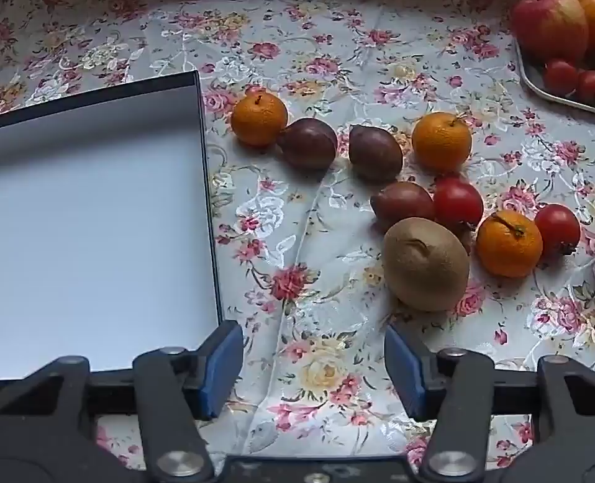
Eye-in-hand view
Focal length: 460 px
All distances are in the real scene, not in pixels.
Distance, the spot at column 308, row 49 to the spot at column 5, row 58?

Approximately 0.338m.

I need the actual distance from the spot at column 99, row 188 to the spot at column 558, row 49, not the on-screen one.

Straight line: 0.402m.

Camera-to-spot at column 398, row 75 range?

Depth: 0.373m.

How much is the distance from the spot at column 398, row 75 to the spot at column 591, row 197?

Estimated: 0.191m.

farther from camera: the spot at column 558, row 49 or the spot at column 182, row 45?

The spot at column 182, row 45 lies farther out.

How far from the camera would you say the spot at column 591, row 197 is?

Roughly 0.307m.

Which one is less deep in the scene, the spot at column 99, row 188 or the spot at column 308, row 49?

Closer: the spot at column 99, row 188

